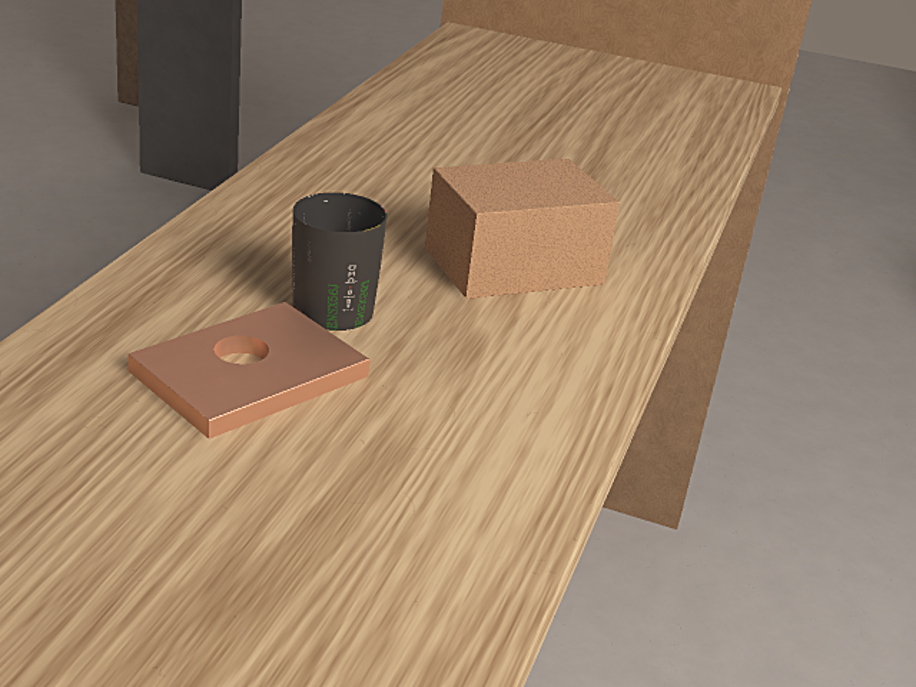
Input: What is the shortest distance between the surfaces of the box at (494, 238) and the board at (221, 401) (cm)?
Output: 17.8 centimeters
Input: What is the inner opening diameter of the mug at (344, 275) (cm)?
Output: 8.6 centimeters
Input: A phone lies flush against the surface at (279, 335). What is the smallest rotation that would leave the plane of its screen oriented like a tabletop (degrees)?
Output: 0 deg
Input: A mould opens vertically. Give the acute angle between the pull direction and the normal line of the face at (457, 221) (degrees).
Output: 90 deg
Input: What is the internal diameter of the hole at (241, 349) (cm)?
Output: 4.9 centimeters
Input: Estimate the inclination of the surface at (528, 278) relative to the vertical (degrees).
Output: 0 deg
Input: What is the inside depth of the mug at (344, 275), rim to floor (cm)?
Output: 9.8 centimeters
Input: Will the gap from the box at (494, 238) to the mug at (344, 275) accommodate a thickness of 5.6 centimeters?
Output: yep
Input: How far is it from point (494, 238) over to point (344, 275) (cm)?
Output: 17.3 centimeters
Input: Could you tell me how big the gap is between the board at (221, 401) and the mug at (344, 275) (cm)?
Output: 0.9 centimeters
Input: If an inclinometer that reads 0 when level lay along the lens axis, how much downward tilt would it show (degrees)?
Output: 30 deg
